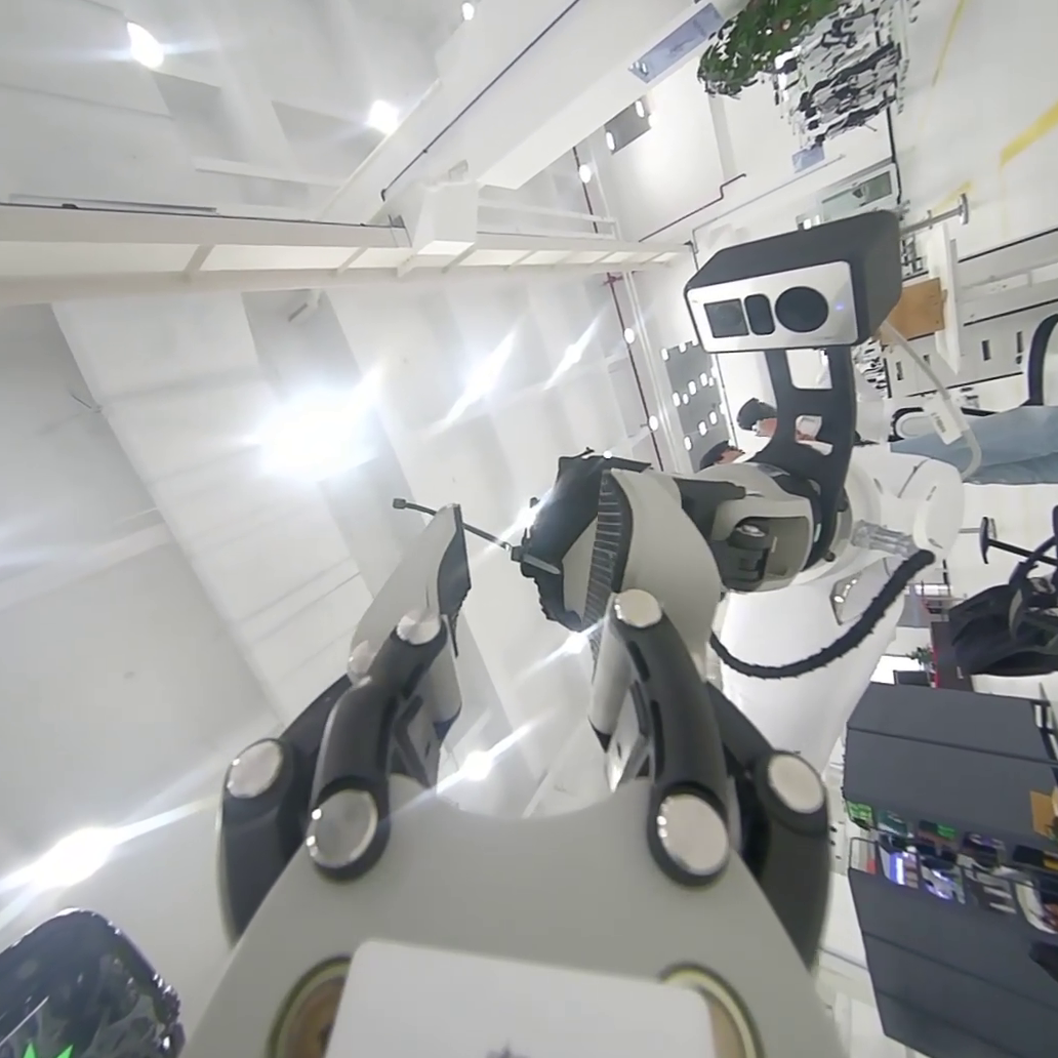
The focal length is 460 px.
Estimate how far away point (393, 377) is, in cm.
514.1
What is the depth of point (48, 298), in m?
3.316
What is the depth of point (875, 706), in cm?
481.8
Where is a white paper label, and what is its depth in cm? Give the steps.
Position in the image: (421, 1013)
Endpoints: (338, 1011), (707, 1011)
Size in pixels = 707 - 338 = 369 px
Real size ≈ 3.7 cm
Depth = focal length · real size / size in pixels = 460 · 3.7 / 369 = 4.6 cm
